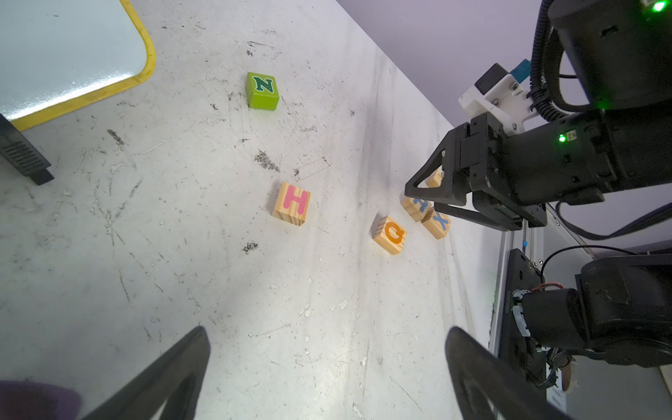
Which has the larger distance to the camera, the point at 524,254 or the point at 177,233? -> the point at 524,254
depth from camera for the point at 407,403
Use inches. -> 8.5 inches
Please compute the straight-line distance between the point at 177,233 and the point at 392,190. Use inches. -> 9.5 inches
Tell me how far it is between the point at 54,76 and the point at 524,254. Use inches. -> 22.1 inches
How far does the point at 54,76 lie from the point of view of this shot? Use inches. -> 5.7 inches
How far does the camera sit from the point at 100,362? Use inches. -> 5.4 inches
